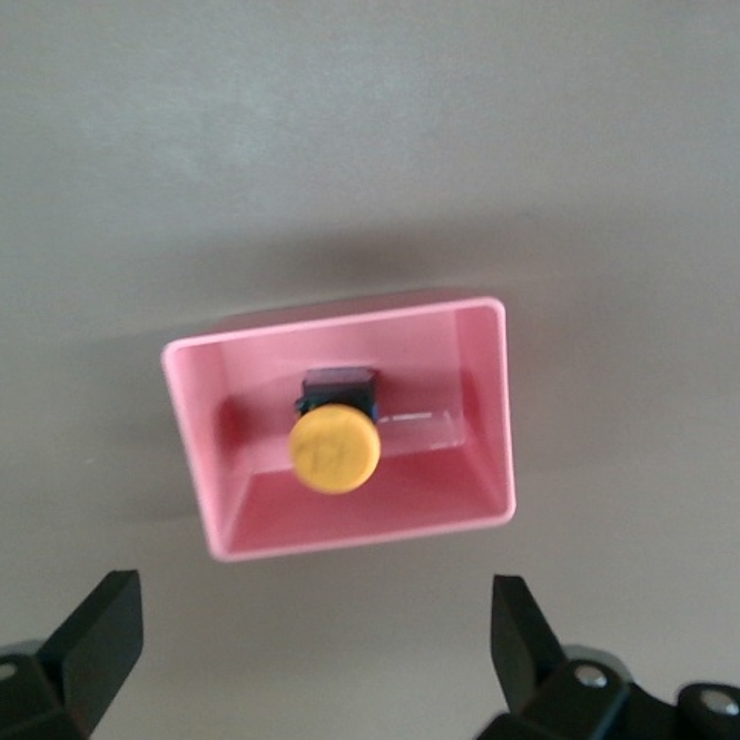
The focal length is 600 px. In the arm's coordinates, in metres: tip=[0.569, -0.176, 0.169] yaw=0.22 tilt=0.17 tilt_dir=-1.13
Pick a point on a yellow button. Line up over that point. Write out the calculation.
Yellow button: at (335, 446)
Spot straight below the gripper: (325, 452)
Error right in the picture ≈ 0.005 m
Error up in the picture ≈ 0.003 m
Picture right, in the arm's axes = (cos(yaw), sin(yaw)) = (cos(0.22), sin(0.22)) = (0.976, 0.218)
Picture up, in the arm's axes = (-sin(yaw), cos(yaw)) = (-0.218, 0.976)
Move = error right * picture right + error up * picture up = 0.005 * (0.976, 0.218) + 0.003 * (-0.218, 0.976) = (0.004, 0.004) m
New position = tip + move = (0.569, -0.176) + (0.004, 0.004) = (0.573, -0.172) m
Length of the move = sqrt(0.004^2 + 0.004^2) = 0.006 m
Lined up before the move (within 0.02 m)? 0.006 < 0.02, so yes
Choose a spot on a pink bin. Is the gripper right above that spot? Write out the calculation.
Pink bin: at (435, 346)
Spot straight below the gripper: (325, 452)
Error right in the picture ≈ 0.060 m
Error up in the picture ≈ 0.026 m
Picture right, in the arm's axes = (cos(yaw), sin(yaw)) = (cos(0.22), sin(0.22)) = (0.976, 0.218)
Picture up, in the arm's axes = (-sin(yaw), cos(yaw)) = (-0.218, 0.976)
Move = error right * picture right + error up * picture up = 0.060 * (0.976, 0.218) + 0.026 * (-0.218, 0.976) = (0.053, 0.038) m
New position = tip + move = (0.569, -0.176) + (0.053, 0.038) = (0.622, -0.138) m
Length of the move = sqrt(0.053^2 + 0.038^2) = 0.065 m
Lined up (within 0.02 m)? 0.065 >= 0.02, so no
